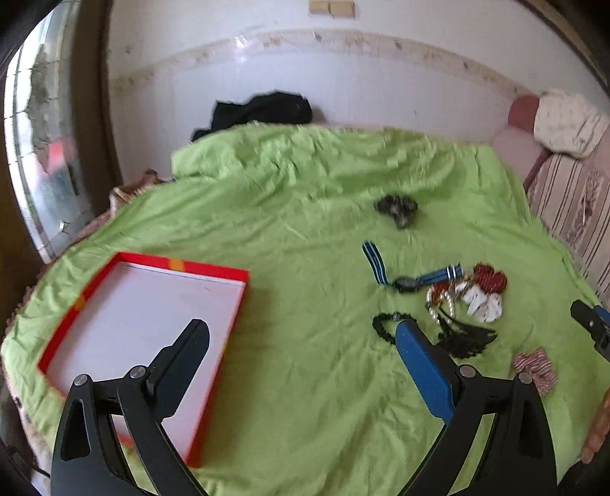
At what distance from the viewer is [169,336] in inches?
9.73

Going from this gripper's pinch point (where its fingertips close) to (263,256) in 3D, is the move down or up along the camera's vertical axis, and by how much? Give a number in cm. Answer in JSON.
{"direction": "up", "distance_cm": 3.2}

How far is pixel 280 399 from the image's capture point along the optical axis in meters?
0.205

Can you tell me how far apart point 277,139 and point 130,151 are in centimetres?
91.2

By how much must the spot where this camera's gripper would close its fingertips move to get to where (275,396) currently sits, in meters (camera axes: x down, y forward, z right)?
(0.110, 0.078, -0.029)

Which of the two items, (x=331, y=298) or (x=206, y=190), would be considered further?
(x=206, y=190)

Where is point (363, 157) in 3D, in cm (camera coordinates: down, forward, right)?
(-25.3, 56.1, 15.6)

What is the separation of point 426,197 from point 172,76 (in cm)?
110.6

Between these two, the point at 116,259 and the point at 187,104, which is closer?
the point at 116,259

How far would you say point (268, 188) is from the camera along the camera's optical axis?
1.885ft

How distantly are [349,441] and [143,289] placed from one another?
346 mm

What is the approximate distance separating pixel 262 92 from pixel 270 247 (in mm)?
696

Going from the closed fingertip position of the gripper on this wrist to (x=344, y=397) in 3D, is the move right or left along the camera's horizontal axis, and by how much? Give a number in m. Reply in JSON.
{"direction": "right", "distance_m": 0.043}

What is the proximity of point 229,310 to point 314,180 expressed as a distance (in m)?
0.411

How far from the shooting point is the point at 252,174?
0.567 m

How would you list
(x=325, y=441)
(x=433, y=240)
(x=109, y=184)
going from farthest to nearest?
1. (x=109, y=184)
2. (x=433, y=240)
3. (x=325, y=441)

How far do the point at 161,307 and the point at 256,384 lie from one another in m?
0.176

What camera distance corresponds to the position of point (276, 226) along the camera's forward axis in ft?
1.578

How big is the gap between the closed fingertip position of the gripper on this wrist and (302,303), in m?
0.190

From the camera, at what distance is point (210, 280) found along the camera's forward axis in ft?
1.098

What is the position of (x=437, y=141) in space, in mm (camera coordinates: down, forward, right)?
(-346, 572, 409)

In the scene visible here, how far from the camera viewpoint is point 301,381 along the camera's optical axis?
0.735ft

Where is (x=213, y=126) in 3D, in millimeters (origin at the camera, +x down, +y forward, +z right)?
(-445, 680, -311)

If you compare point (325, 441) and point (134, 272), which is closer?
point (325, 441)

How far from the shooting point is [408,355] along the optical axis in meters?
0.091

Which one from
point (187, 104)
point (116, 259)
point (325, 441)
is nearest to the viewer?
point (325, 441)

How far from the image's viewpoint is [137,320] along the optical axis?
257mm
